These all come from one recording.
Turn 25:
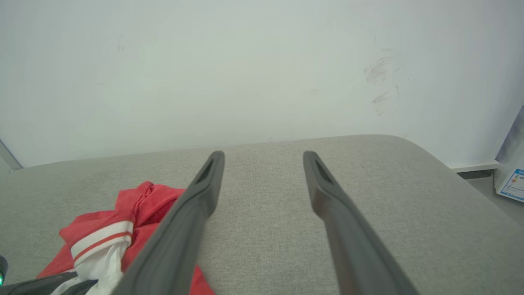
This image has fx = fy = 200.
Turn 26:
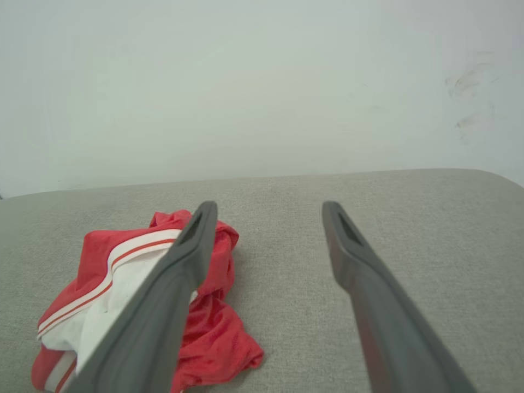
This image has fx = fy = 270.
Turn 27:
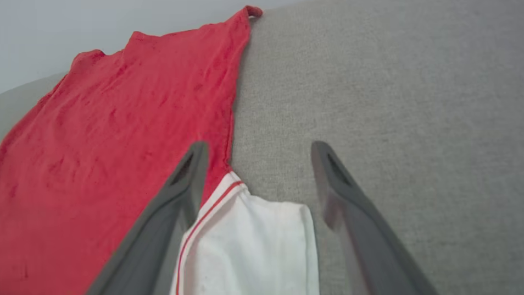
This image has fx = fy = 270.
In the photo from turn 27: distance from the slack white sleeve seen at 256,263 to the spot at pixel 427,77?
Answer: ~0.19 m
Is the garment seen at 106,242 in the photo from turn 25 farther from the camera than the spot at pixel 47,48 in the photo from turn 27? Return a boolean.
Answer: False
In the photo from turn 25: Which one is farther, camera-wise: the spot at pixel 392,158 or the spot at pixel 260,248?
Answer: The spot at pixel 392,158
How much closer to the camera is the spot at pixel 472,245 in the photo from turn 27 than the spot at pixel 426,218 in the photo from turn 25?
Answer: 0.11 m
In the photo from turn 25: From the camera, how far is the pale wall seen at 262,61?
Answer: ~0.58 m
